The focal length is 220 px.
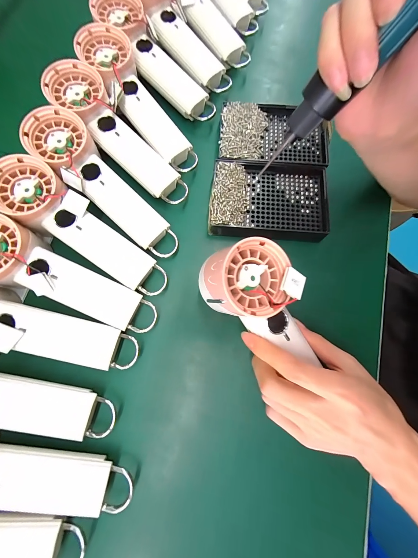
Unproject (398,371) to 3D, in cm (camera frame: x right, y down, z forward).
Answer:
(24.9, 12.1, 29.1)

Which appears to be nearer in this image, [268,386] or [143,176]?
[268,386]

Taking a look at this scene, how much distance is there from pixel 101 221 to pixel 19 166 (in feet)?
0.295

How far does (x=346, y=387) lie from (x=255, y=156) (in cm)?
26.1

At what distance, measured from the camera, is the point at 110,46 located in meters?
0.265

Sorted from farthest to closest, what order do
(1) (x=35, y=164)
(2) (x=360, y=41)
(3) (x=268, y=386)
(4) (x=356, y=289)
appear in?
(4) (x=356, y=289) > (1) (x=35, y=164) > (3) (x=268, y=386) > (2) (x=360, y=41)

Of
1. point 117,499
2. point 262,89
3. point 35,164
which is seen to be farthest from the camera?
point 262,89

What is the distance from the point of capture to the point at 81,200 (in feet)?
0.742

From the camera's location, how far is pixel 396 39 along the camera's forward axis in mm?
121

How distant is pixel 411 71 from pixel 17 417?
375 millimetres

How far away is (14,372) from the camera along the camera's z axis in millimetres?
214

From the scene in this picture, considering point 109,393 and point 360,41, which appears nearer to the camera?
point 360,41

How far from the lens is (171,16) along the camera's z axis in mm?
292

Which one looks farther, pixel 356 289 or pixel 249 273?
pixel 356 289

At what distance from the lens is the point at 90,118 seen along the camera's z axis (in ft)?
0.817

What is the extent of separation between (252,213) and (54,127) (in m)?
0.232

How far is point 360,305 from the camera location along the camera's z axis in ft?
0.908

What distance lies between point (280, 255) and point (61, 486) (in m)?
0.268

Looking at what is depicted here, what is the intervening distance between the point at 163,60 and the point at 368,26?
26.9 centimetres

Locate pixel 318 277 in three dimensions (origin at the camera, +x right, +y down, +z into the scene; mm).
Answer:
(149, -2, 301)

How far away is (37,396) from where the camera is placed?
0.200 m

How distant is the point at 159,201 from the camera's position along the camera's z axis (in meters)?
0.269

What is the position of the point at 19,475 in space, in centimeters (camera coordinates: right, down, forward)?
(-15.6, 16.1, 18.1)
